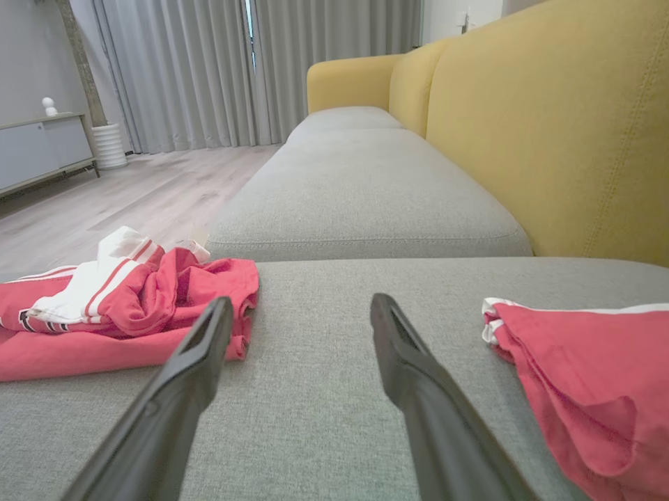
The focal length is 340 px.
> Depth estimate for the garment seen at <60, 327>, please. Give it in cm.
23.2cm
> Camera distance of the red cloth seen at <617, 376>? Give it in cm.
16.8cm
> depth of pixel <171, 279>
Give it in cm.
27.3cm
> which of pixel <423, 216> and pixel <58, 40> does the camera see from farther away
Pixel <58, 40>
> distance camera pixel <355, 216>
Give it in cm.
58.1cm
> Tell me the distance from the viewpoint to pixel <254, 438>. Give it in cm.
17.8cm
